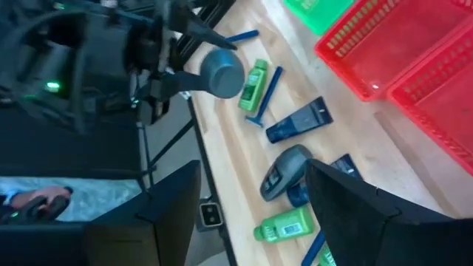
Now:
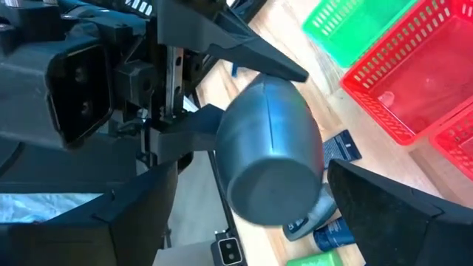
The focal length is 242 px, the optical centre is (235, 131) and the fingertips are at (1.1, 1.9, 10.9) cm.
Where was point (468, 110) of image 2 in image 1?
[420, 66]
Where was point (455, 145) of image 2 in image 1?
[411, 103]
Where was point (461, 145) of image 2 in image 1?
[417, 103]
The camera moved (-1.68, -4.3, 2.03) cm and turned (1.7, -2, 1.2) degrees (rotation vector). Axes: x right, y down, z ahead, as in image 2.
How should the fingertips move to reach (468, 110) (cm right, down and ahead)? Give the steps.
Same point in image 1: (420, 66)
Lens distortion: small
Corrected for the turn = (420, 66) rotated by (-1.7, 2, -1.2) degrees = (431, 68)
Parallax in y = 68 - 110 = -42 px
Pixels from centre = 68 - 131 = -63 px
Depth = (focal length × move down - pixels from centre × move ahead) / parallax = (242 × (-4.3) - (-63) × 2.03) / (-42) = (-1040.6 - (-127.89)) / (-42) = -912.71 / (-42) = 21.7 cm
Right of the camera ≈ 21.2 cm
Down from the camera ≈ -1.9 cm
From the fingertips = (right, down, depth) - fingertips = (21.2, -1.9, 21.7) - (1.1, 1.9, 10.9) = (20.1, -3.8, 10.8) cm
Between the fingers? no
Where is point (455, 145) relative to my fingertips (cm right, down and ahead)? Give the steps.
Same point in image 1: (411, 103)
Lens distortion: small
Corrected for the turn = (411, 103) rotated by (-1.7, 2, -1.2) degrees = (423, 106)
Parallax in y = 106 - 145 = -39 px
Pixels from centre = 106 - 131 = -25 px
Depth = (focal length × move down - pixels from centre × move ahead) / parallax = (242 × (-4.3) - (-25) × 2.03) / (-39) = (-1040.6 - (-50.75)) / (-39) = -989.85 / (-39) = 25.4 cm
Right of the camera ≈ 23.5 cm
Down from the camera ≈ 1.5 cm
From the fingertips = (right, down, depth) - fingertips = (23.5, 1.5, 25.4) - (1.1, 1.9, 10.9) = (22.4, -0.4, 14.5) cm
Between the fingers? no
